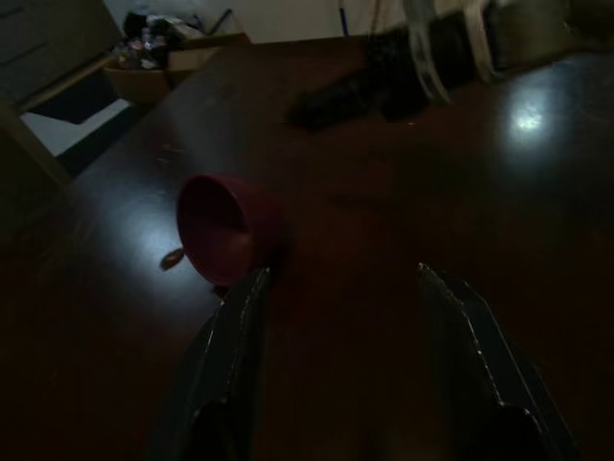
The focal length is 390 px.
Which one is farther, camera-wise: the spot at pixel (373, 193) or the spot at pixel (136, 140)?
The spot at pixel (136, 140).
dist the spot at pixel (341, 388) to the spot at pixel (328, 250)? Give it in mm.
111 mm.
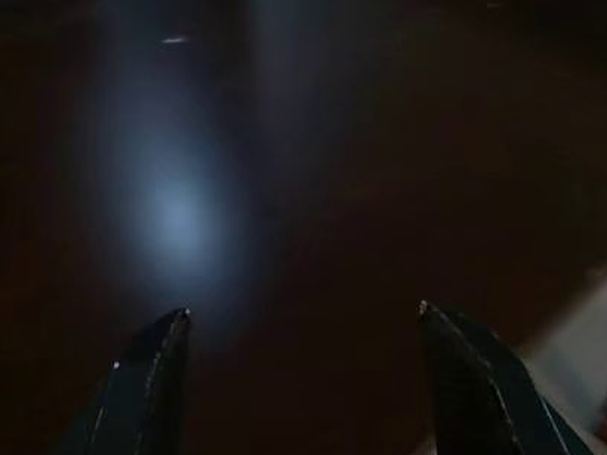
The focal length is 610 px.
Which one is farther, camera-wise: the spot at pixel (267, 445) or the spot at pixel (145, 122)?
The spot at pixel (145, 122).
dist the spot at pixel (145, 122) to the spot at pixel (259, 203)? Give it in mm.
135 mm.
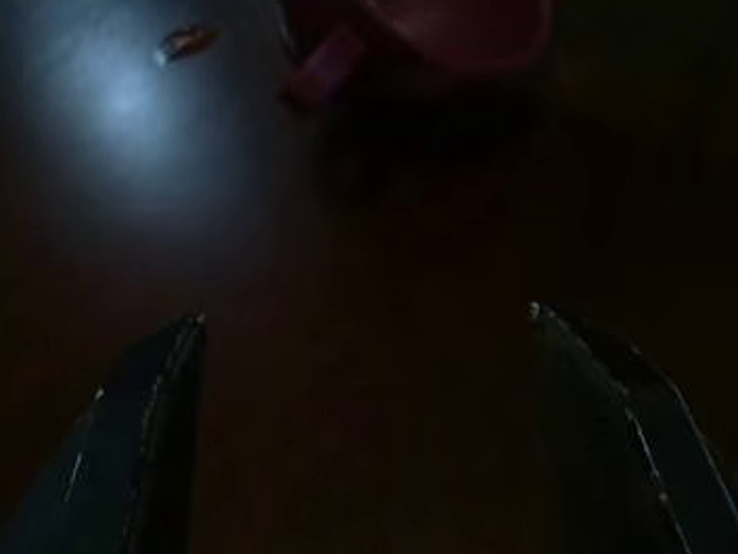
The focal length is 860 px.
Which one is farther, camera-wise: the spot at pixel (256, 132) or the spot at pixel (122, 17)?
The spot at pixel (122, 17).
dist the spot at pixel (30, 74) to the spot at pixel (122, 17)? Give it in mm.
46 mm.
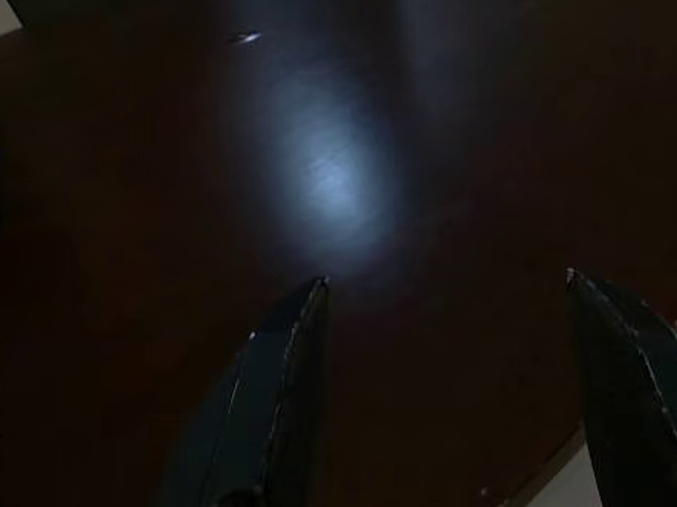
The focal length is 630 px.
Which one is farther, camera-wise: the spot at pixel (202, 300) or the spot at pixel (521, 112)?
The spot at pixel (521, 112).
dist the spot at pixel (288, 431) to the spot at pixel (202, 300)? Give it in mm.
205 mm.
